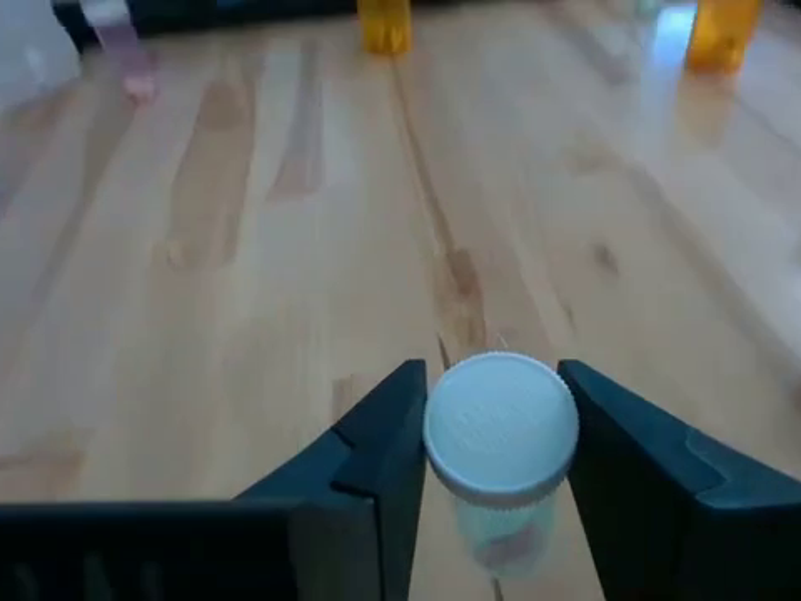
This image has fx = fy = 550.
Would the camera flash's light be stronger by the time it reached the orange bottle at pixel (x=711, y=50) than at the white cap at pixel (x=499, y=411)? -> no
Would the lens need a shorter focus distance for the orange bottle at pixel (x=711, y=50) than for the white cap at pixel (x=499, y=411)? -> no
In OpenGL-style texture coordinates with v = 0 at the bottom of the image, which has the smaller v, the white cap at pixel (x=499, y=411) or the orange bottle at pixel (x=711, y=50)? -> the white cap
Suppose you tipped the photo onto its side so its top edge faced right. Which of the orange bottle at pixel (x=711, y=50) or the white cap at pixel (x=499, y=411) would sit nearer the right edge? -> the orange bottle
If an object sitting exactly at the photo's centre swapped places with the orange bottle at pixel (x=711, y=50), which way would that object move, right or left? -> right
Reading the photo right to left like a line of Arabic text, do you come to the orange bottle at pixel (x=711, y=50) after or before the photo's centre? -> before
